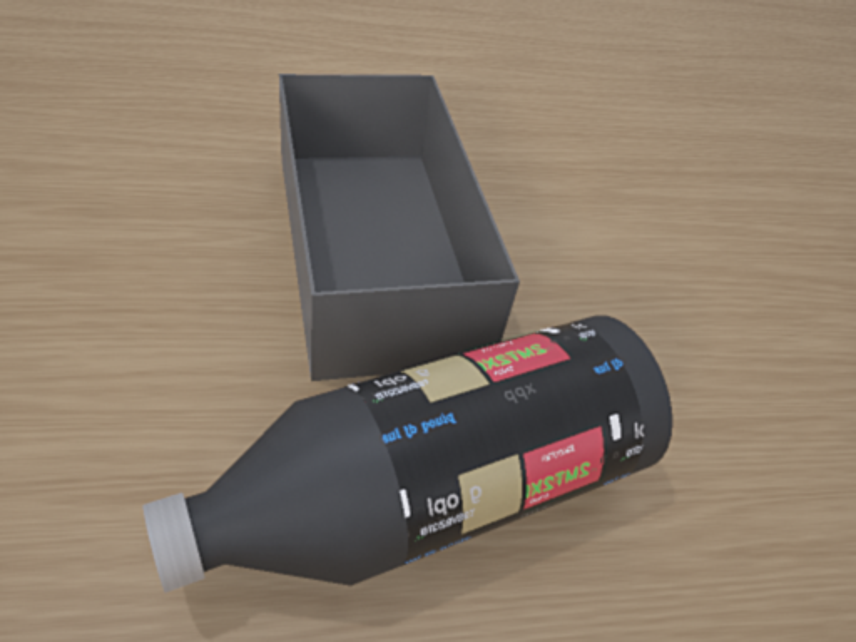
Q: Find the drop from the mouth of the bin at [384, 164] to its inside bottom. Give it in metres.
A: 0.057 m.
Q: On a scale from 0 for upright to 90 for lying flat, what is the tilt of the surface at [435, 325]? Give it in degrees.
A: 0°.
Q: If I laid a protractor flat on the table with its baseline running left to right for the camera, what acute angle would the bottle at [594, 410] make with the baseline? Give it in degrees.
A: 25°.
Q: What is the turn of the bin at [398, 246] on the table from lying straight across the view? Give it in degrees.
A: 78°.
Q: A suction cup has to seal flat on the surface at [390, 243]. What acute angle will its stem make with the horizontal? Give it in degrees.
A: 90°.
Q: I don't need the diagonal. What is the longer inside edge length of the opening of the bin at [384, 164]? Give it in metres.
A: 0.175 m.
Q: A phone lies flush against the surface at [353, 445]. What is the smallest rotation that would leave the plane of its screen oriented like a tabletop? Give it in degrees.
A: 8°.
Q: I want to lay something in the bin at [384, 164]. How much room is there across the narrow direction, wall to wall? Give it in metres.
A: 0.089 m.
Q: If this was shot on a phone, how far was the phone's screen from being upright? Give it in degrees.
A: 47°.
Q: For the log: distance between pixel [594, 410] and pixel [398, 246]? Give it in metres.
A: 0.179 m.
